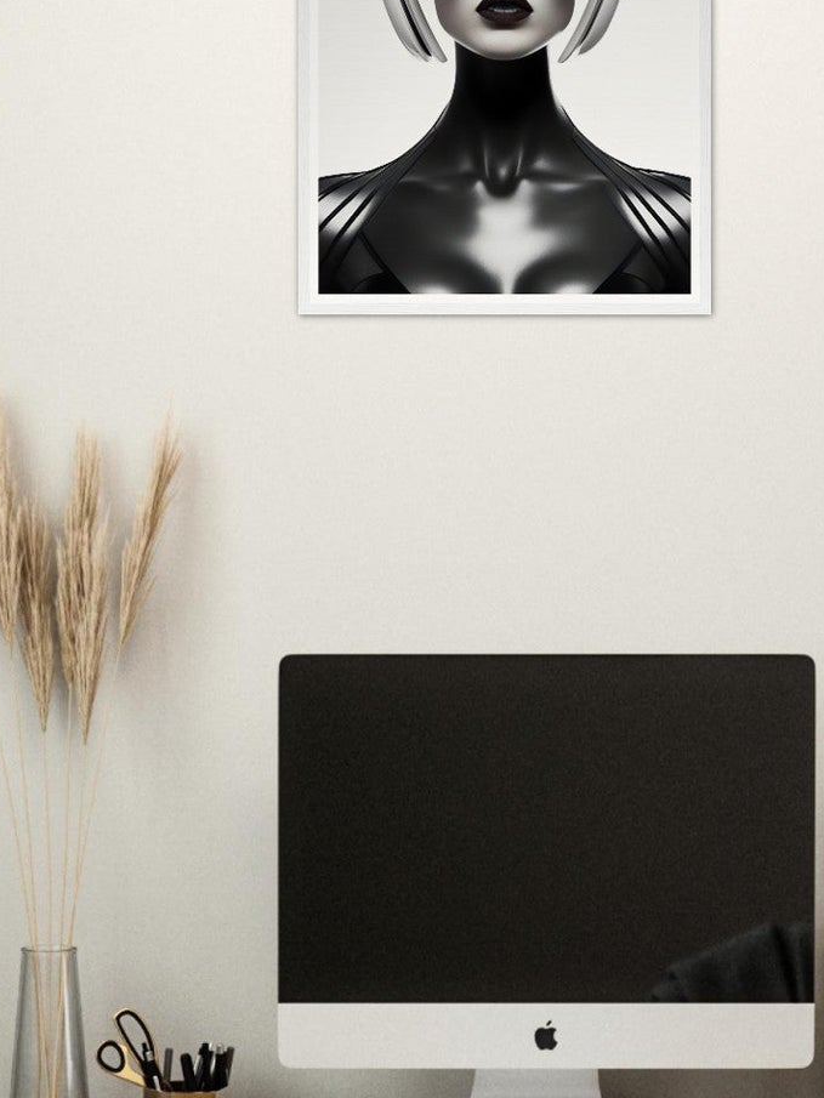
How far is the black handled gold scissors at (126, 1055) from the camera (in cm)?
222.1
